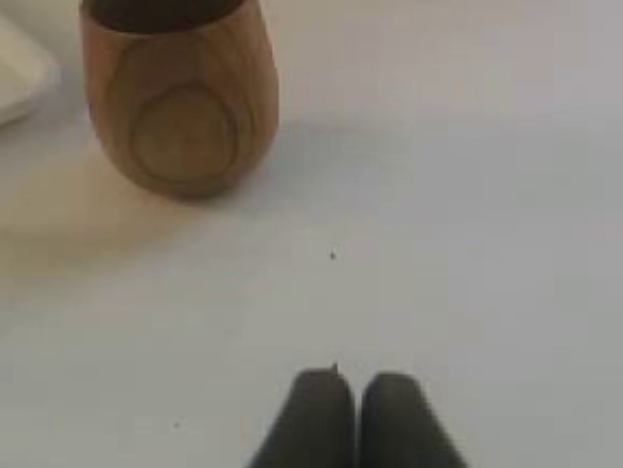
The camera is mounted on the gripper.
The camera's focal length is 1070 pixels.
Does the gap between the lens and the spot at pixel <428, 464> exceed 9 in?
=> no
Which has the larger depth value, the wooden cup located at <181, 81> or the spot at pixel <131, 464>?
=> the wooden cup located at <181, 81>
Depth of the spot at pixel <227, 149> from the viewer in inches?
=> 17.4 in
